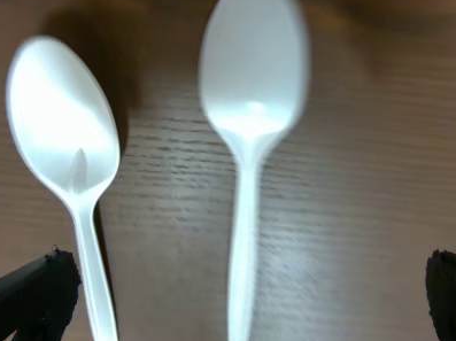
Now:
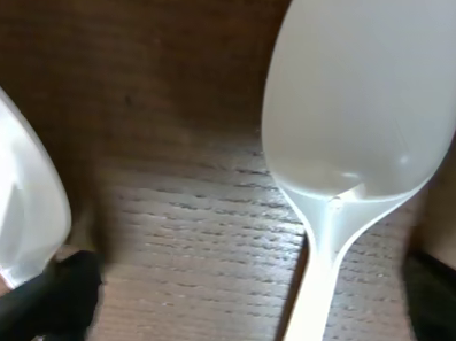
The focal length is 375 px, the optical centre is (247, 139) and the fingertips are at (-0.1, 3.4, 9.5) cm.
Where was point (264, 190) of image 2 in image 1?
[208, 133]
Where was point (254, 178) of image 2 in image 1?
[201, 126]
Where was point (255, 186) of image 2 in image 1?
[203, 131]
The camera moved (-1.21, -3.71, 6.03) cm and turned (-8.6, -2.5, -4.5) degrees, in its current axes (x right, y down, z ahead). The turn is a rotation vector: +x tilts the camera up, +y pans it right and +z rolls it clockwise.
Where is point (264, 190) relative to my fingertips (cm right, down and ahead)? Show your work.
In image 1: (208, 133)
Lens distortion: small
With the camera's turn undone = (208, 133) rotated by (8.6, 2.5, 4.5) degrees = (227, 74)
Shift in y = 74 - 190 = -116 px
Pixels from centre = 74 - 139 = -65 px
Depth = (focal length * move down - pixels from centre * move ahead) / shift = (375 * (-3.71) - (-65) * 6.03) / (-116) = (-1391.25 - (-391.95)) / (-116) = -999.3 / (-116) = 8.6 cm
Right of the camera = (x - centre x) * depth / focal length = (264 - 247) * 8.6 / 375 = 0.4 cm
Down from the camera = (y - centre y) * depth / focal length = (190 - 139) * 8.6 / 375 = 1.2 cm
From the fingertips = (right, down, depth) - fingertips = (0.4, 1.2, 8.6) - (-0.1, 3.4, 9.5) = (0.5, -2.2, -0.9) cm
Would the fingertips close on that exact spot? no
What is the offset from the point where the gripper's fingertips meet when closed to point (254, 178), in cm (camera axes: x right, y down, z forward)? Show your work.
In image 1: (201, 126)
Lens distortion: small
With the camera's turn undone = (201, 126) rotated by (8.6, 2.5, 4.5) degrees = (220, 66)
Shift in y = 66 - 178 = -112 px
Pixels from centre = 66 - 139 = -73 px
Depth = (focal length * move down - pixels from centre * move ahead) / shift = (375 * (-3.71) - (-73) * 6.03) / (-112) = (-1391.25 - (-440.19)) / (-112) = -951.06 / (-112) = 8.5 cm
Right of the camera = (x - centre x) * depth / focal length = (254 - 247) * 8.5 / 375 = 0.2 cm
Down from the camera = (y - centre y) * depth / focal length = (178 - 139) * 8.5 / 375 = 0.9 cm
From the fingertips = (right, down, depth) - fingertips = (0.2, 0.9, 8.5) - (-0.1, 3.4, 9.5) = (0.3, -2.5, -1.0) cm
Would the fingertips close on that exact spot? no
